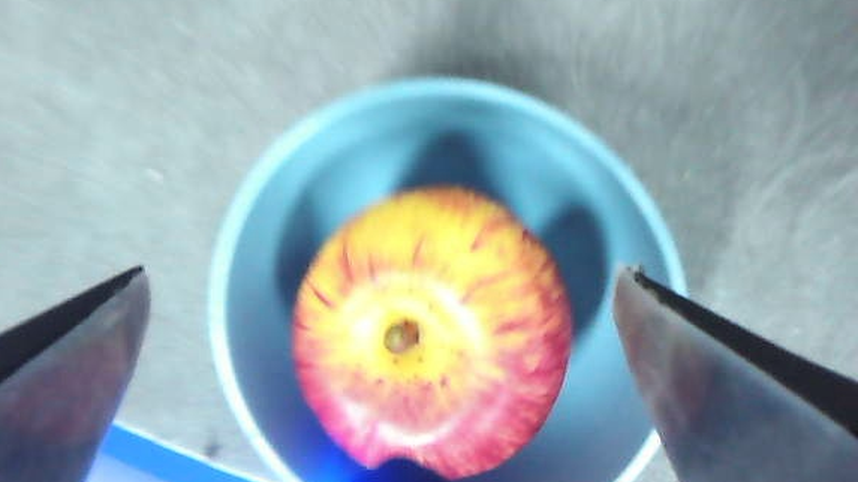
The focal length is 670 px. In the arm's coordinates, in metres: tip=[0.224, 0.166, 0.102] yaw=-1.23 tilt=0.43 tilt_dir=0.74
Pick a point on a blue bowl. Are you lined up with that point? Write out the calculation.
Blue bowl: at (250, 246)
Spot straight below the gripper: (410, 266)
Gap right in the picture ≈ -0.047 m
Gap up in the picture ≈ 0.002 m
Picture right, in the arm's axes = (cos(yaw), sin(yaw)) = (cos(-1.23), sin(-1.23)) = (0.334, -0.942)
Picture up, in the arm's axes = (-sin(yaw), cos(yaw)) = (0.942, 0.334)
Move = gap right × picture right + gap up × picture up = -0.047 × (0.334, -0.942) + 0.002 × (0.942, 0.334) = (-0.014, 0.045) m
Goal = tip + move = (0.224, 0.166) + (-0.014, 0.045) = (0.210, 0.211) m
Length of the move = √((-0.014)² + 0.045²) = 0.047 m
Lined up (within 0.02 m)? 0.047 ≥ 0.02, so no
